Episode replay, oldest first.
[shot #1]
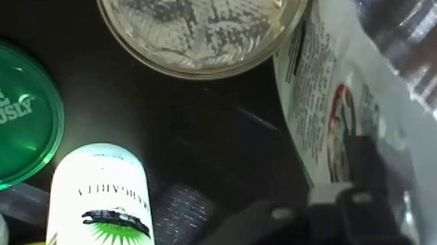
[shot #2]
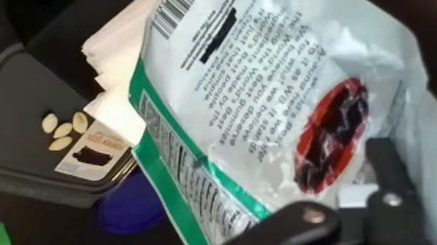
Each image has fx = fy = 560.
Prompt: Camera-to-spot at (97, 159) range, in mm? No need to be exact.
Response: 550 mm

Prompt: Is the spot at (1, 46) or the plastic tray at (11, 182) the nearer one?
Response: the spot at (1, 46)

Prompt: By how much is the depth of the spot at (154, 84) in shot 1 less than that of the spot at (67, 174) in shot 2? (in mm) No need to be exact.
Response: 219 mm

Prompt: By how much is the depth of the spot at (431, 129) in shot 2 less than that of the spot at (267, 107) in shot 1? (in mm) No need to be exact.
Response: 220 mm

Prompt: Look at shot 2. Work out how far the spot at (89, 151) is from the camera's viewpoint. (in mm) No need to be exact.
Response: 537 mm

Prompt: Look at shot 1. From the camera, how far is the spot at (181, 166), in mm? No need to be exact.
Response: 354 mm

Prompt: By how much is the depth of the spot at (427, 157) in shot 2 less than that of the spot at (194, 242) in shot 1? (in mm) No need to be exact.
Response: 263 mm

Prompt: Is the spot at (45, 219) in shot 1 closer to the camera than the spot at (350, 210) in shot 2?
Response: no

